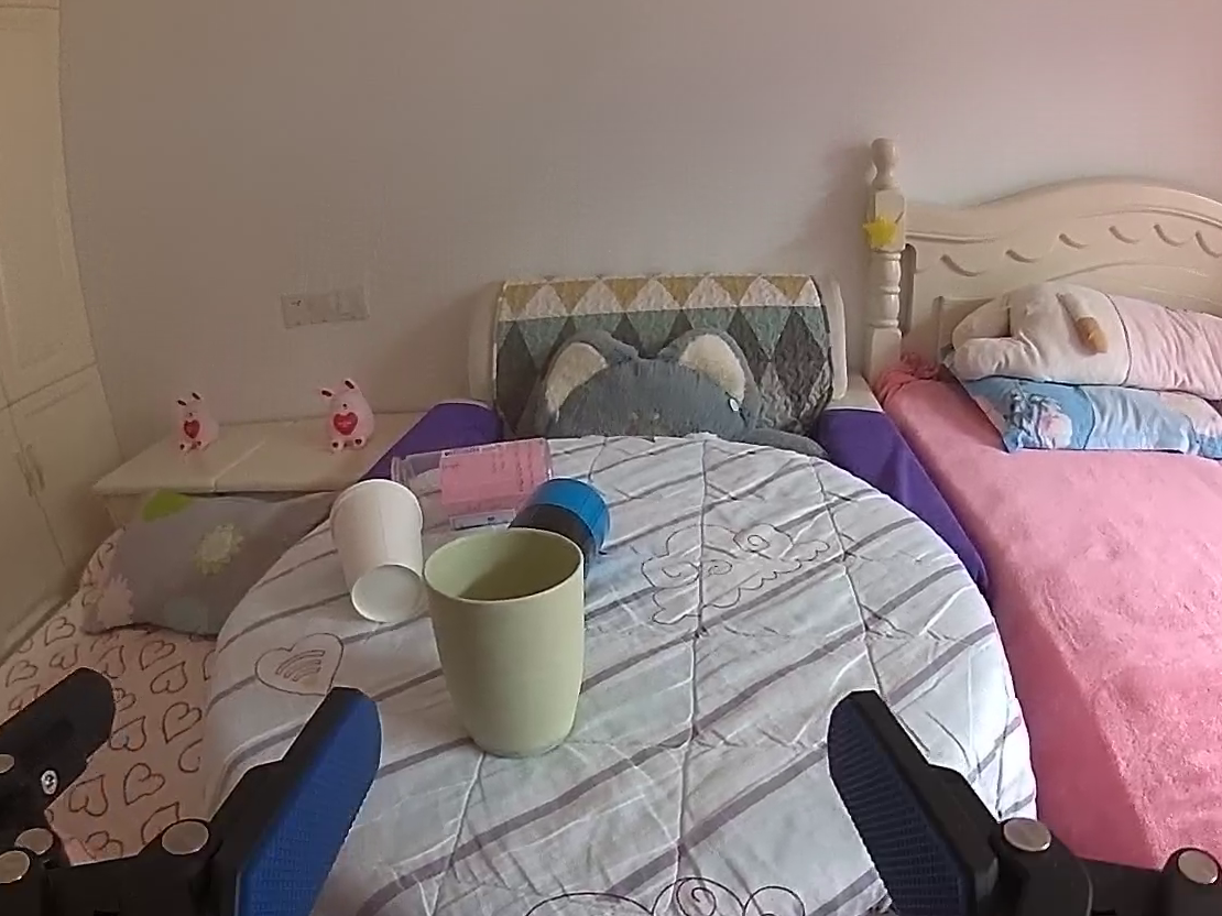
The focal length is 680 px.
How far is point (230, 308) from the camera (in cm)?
157.8
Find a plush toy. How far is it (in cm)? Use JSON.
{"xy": [1044, 331], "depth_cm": 105.7}
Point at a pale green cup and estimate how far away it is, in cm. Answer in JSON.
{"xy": [476, 604], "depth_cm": 28.9}
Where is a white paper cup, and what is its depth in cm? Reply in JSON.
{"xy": [378, 515], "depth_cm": 46.5}
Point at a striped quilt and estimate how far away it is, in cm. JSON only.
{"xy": [665, 887], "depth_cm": 26.4}
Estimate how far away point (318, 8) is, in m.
1.179
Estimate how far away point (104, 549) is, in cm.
138.2
